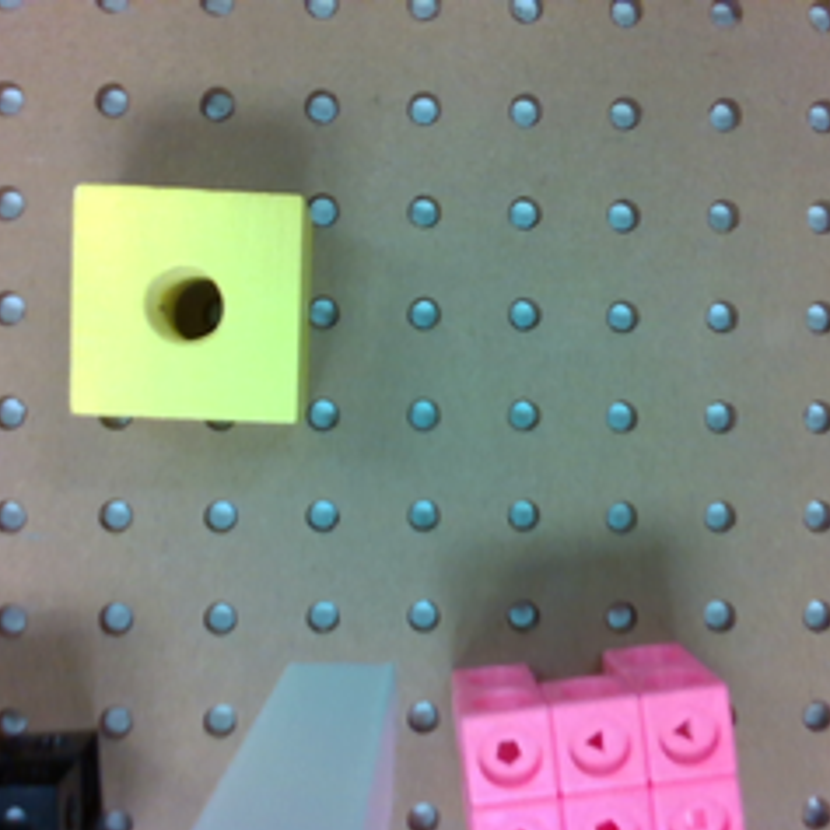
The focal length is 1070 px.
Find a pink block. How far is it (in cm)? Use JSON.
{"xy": [593, 709], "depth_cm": 23.5}
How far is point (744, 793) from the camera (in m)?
0.277
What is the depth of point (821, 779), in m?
0.279
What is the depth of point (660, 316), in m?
0.274
